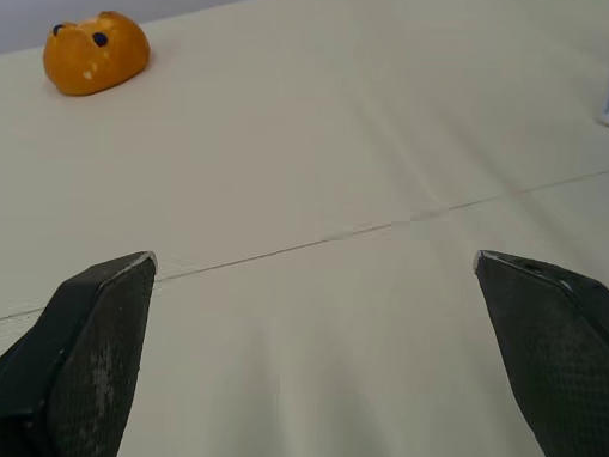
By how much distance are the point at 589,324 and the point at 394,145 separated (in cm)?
21.6

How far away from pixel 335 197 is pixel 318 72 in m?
0.15

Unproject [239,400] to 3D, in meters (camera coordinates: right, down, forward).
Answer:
(-0.024, 0.063, 0.173)

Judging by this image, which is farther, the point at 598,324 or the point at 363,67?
the point at 363,67

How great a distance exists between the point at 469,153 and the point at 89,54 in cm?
30.3

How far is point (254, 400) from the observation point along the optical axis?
173mm

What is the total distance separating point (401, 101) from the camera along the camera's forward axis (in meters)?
0.31

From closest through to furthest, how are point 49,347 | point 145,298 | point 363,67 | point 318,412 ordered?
point 49,347
point 145,298
point 318,412
point 363,67

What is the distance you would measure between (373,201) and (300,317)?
76mm

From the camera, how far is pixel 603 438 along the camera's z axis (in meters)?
0.07

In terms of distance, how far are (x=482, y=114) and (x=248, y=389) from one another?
212 mm

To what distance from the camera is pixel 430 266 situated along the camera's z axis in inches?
8.15

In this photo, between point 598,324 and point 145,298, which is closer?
point 598,324

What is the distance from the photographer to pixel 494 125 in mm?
276

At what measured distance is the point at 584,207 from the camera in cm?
21.9

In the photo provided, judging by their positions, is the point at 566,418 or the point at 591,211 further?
the point at 591,211

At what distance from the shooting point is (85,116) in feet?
1.20

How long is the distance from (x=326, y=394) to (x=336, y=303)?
4.1 cm

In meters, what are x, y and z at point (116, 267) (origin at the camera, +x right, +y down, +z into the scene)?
(-0.034, 0.007, 0.083)

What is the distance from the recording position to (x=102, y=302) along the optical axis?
71 mm

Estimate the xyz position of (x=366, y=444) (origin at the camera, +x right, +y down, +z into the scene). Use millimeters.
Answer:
(20, 71, 157)

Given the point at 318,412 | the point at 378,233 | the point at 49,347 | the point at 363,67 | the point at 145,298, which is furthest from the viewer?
the point at 363,67

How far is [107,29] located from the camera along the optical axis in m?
0.37
